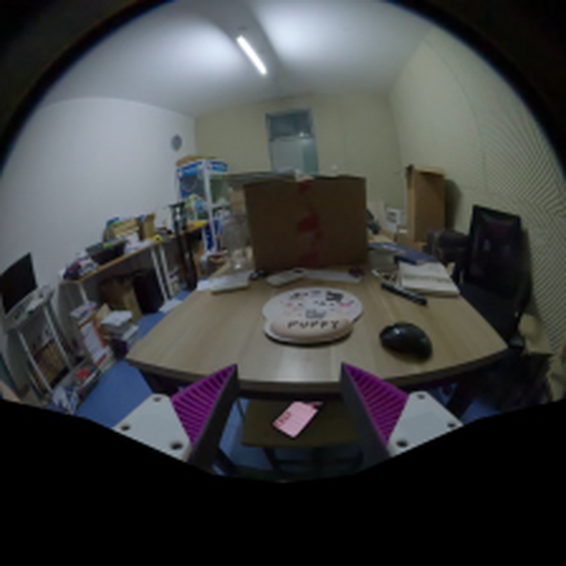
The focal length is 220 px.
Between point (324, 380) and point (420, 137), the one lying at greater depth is point (420, 137).
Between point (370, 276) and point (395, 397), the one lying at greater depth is point (370, 276).
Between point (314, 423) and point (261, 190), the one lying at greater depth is point (261, 190).
